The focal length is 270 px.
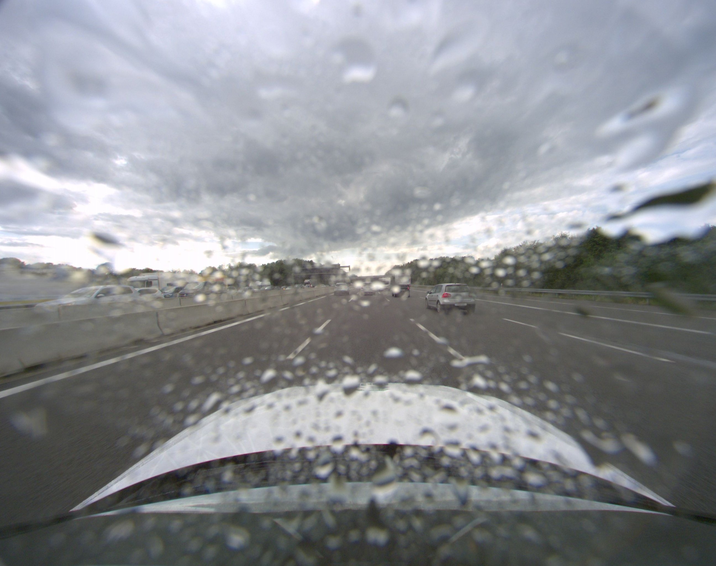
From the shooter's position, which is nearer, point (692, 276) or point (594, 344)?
point (594, 344)

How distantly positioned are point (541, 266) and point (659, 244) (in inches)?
499

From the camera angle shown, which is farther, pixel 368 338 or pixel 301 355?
pixel 368 338

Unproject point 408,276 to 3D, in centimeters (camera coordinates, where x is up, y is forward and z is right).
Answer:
(95, 5415, 928)

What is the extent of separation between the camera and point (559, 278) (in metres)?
37.4

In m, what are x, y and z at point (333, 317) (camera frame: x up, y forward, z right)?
(-1.59, 11.84, -1.29)

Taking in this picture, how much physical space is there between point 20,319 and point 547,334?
1600 centimetres

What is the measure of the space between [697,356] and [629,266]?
32.2 m

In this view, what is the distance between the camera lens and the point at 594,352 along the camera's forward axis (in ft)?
18.5

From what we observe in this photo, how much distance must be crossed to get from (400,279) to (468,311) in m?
42.6

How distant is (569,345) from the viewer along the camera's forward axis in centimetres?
632

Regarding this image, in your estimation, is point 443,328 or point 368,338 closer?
point 368,338

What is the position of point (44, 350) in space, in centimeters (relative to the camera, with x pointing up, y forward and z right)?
(-137, 535, -635)

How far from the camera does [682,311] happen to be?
1250 cm

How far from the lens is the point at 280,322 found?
35.3ft

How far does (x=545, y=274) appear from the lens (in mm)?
39365

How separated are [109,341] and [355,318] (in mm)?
7981

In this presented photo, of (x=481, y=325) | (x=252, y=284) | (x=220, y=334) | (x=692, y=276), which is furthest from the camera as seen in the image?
(x=252, y=284)

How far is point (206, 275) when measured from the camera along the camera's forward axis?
4414cm

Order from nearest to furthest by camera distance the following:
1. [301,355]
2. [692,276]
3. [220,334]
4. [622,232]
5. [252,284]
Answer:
[301,355]
[220,334]
[692,276]
[622,232]
[252,284]

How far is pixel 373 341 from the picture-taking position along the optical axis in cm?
696

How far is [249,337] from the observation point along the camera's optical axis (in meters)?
7.84

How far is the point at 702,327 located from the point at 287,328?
1298 centimetres
